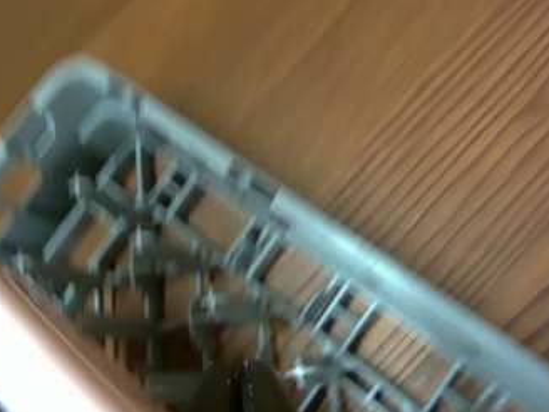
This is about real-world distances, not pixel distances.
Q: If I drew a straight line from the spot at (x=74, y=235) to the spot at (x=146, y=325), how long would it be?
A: Looks like 88 mm.
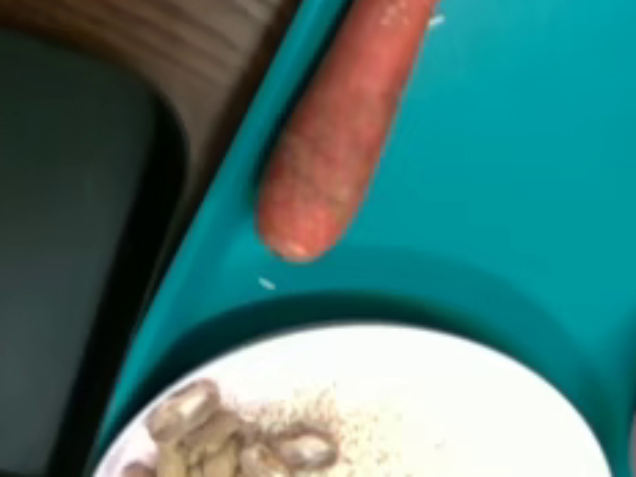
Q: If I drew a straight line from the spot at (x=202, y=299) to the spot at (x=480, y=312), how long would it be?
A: Looks like 91 mm.
